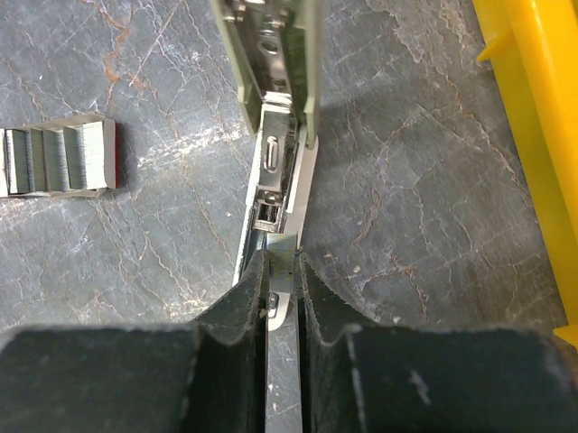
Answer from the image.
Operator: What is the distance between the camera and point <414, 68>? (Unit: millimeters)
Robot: Roughly 169 millimeters.
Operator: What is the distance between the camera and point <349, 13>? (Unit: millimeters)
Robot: Roughly 173 millimeters.
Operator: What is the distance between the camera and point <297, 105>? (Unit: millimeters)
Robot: Roughly 131 millimeters.
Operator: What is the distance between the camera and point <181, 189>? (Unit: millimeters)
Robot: Roughly 191 millimeters.
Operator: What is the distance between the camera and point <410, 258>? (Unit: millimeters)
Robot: Roughly 173 millimeters.
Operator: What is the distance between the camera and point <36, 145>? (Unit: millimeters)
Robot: Roughly 200 millimeters.
